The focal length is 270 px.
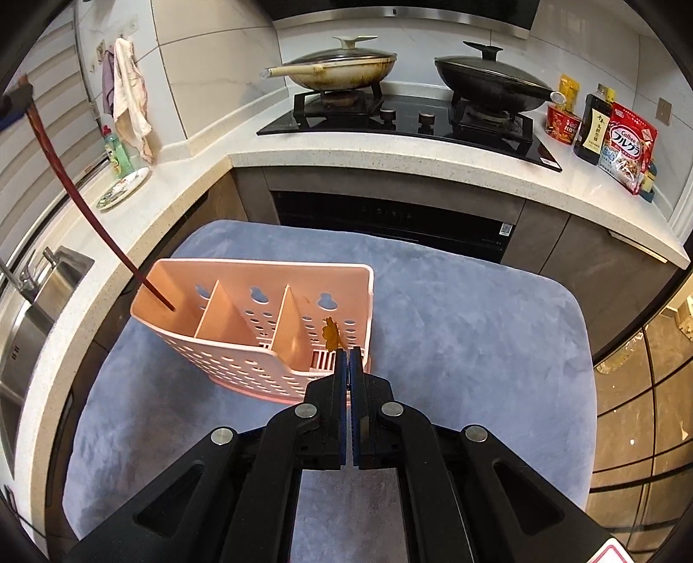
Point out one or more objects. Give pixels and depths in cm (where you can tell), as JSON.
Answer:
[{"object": "gold flower-topped pick", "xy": [331, 334], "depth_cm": 22.7}, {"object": "dark red chopstick", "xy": [85, 207]}, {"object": "pink utensil caddy", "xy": [260, 321], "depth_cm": 24.1}]

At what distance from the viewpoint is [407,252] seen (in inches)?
14.82

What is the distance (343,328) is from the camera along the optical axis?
0.223 m

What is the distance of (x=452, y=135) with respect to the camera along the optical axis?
0.504m

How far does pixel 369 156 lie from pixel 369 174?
4.8 centimetres

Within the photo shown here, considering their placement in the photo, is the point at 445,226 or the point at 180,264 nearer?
the point at 180,264

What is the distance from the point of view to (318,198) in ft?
2.011

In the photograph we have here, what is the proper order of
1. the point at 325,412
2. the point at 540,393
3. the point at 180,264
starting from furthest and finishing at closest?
the point at 540,393 → the point at 180,264 → the point at 325,412

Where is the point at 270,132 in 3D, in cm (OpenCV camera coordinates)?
(-19.9, -40.6, 58.4)

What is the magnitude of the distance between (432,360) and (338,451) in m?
0.234

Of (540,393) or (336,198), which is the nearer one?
(540,393)

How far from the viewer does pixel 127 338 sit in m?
0.313

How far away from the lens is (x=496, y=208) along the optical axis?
482 mm

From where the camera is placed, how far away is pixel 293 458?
0.193 ft

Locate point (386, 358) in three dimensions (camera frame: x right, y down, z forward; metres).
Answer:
(0.042, 0.074, 0.285)

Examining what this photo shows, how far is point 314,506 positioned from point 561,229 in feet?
2.170

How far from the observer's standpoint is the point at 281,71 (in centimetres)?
36.8

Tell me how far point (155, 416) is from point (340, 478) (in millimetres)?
236
